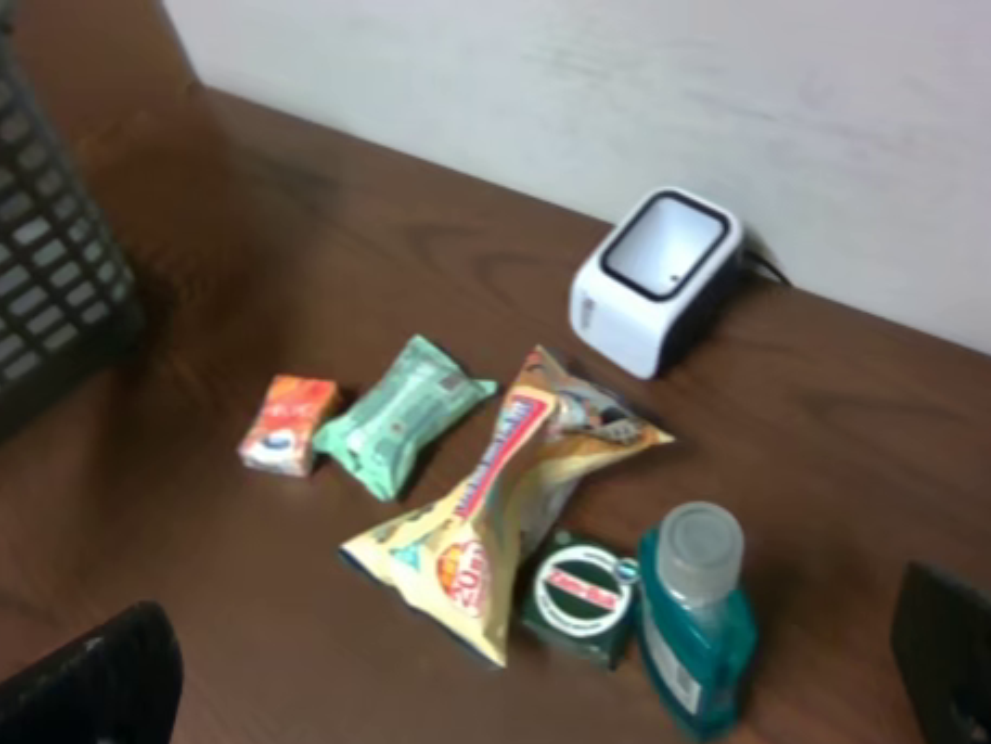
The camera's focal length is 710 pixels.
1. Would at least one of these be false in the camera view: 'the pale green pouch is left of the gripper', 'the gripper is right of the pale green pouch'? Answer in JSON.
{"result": "no"}
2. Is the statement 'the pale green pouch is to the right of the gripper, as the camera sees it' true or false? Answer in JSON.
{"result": "false"}
